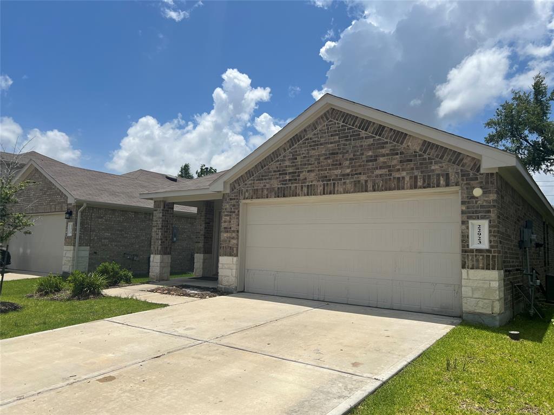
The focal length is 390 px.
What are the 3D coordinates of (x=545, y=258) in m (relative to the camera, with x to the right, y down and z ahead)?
(10.61, 2.00, 15.45)

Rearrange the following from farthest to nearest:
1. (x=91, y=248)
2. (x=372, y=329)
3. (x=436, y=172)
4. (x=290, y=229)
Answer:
1. (x=91, y=248)
2. (x=290, y=229)
3. (x=436, y=172)
4. (x=372, y=329)

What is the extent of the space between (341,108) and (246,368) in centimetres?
730

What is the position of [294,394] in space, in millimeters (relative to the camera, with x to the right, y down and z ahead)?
(196, 2086, 4344)

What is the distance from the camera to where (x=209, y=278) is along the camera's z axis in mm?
16438

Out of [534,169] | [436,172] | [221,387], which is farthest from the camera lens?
[534,169]

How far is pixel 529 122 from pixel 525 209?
22.1 m

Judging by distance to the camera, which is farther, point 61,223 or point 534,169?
point 534,169

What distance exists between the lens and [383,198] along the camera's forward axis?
376 inches

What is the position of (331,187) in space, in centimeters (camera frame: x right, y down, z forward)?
(143, -51, 1016)

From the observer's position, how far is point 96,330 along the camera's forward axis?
7383mm

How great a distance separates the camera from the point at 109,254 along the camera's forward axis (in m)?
17.1

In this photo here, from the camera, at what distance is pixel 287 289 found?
11.1m

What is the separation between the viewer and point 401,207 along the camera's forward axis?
9.27 meters

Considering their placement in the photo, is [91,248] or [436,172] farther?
[91,248]

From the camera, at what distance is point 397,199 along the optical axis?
9.33m

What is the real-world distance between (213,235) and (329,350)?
11802mm

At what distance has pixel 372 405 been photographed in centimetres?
410

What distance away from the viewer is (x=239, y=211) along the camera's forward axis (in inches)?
472

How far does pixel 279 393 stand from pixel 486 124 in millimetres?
33068

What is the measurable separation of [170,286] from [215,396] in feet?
31.2

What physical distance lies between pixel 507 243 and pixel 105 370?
8.20 m

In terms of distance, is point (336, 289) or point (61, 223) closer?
point (336, 289)
